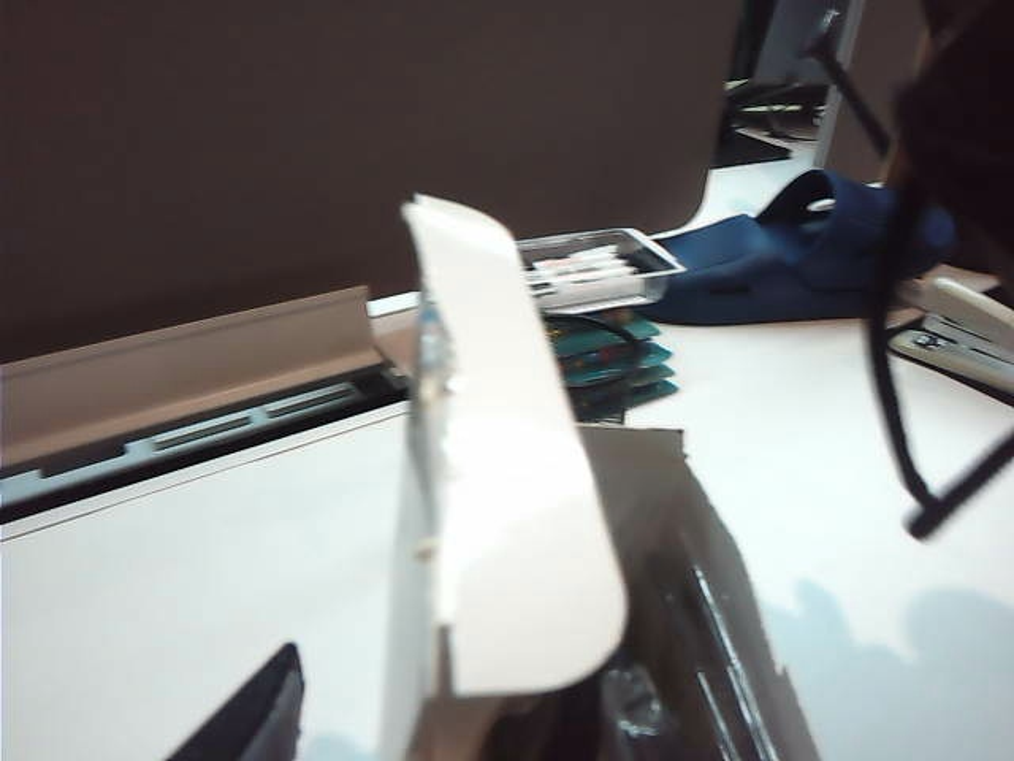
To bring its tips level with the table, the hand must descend 22.2cm.
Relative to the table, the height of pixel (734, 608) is 16.1cm.
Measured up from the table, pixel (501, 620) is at 24.5cm.
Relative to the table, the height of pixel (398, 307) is 0.0cm.
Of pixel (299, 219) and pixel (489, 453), pixel (489, 453) is higher.
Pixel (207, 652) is 0.0cm above the table.
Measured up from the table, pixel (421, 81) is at 20.1cm.
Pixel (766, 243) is 6.7cm above the table.
